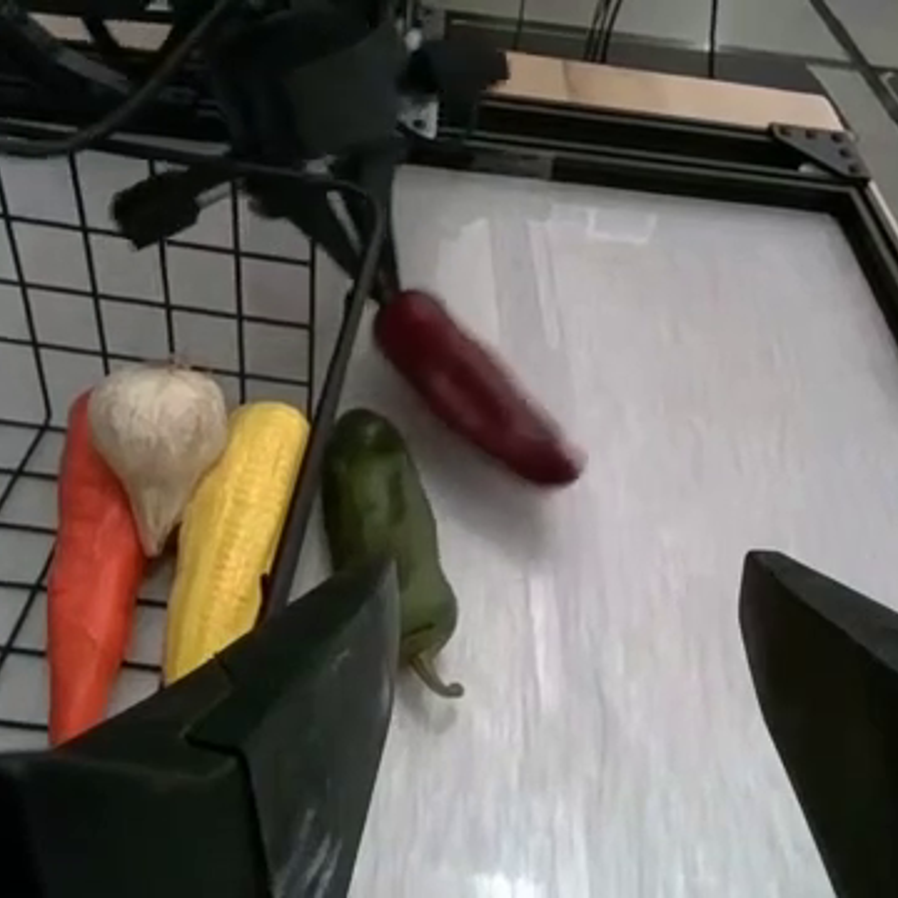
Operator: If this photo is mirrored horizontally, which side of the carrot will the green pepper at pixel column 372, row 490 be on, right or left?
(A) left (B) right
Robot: A
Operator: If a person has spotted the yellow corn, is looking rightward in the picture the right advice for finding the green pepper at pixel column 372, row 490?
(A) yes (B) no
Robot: A
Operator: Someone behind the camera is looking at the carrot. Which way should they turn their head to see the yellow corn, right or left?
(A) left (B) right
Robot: B
